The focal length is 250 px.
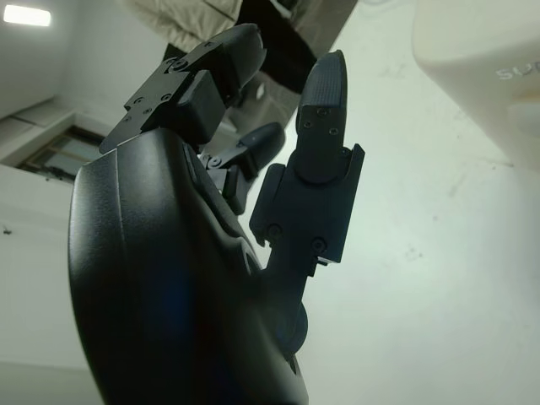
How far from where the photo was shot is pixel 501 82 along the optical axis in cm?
10.2

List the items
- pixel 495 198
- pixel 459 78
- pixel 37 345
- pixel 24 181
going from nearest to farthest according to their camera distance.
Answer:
pixel 459 78, pixel 495 198, pixel 37 345, pixel 24 181

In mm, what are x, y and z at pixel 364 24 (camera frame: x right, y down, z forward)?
(154, -262, 382)

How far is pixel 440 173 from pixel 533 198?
0.07 meters

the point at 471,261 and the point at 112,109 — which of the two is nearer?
the point at 471,261

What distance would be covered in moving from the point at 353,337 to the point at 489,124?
0.23 metres

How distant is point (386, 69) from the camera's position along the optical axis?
0.32 m

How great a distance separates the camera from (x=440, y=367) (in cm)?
19.6

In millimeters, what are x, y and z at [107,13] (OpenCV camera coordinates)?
(-1696, -1981, 2685)

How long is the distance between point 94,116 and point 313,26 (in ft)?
9.67

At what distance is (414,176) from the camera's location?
25.5 centimetres

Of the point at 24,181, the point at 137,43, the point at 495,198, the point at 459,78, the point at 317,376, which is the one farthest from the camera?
the point at 137,43

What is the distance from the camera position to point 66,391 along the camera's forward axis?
102.6cm

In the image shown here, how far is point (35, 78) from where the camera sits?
8.788ft

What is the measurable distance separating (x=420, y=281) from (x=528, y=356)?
0.271ft

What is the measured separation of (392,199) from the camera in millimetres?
268

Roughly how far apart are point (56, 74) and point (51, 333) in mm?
3060

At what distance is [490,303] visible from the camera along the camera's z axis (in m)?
0.18

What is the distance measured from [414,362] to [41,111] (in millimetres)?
4027

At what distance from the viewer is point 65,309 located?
1.32m

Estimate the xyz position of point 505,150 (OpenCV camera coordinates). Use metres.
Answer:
(0.161, -0.030, 0.163)

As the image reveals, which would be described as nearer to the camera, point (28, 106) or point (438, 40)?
point (438, 40)
